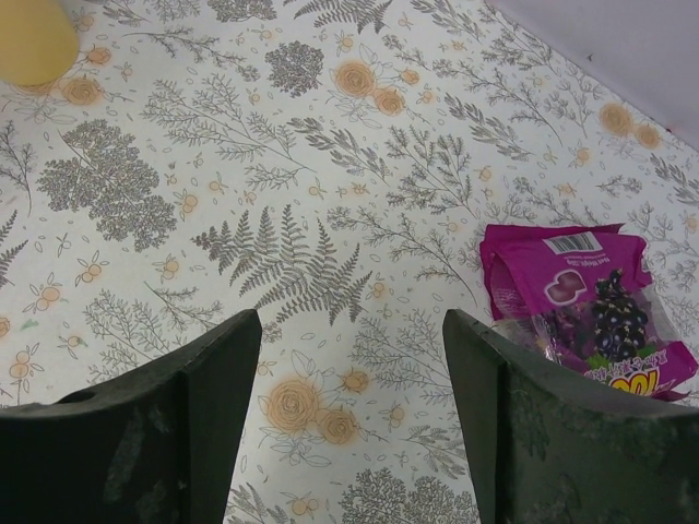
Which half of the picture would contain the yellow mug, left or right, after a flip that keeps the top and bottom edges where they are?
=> right
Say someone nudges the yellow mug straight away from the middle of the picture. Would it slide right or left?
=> left
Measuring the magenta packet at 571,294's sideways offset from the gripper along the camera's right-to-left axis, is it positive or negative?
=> negative
